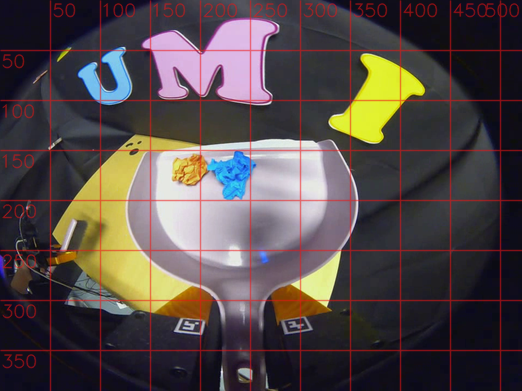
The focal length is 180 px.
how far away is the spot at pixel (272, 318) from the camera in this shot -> ~0.073 metres
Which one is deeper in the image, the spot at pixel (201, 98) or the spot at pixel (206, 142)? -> The spot at pixel (206, 142)
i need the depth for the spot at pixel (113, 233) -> ~0.402 metres
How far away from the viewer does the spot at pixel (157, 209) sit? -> ~0.155 metres
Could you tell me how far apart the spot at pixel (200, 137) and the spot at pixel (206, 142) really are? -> ~0.030 metres
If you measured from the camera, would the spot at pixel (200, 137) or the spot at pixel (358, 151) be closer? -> The spot at pixel (358, 151)
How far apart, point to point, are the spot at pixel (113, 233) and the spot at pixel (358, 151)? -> ~0.788 metres
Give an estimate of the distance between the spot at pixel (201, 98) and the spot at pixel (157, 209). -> ~0.394 metres
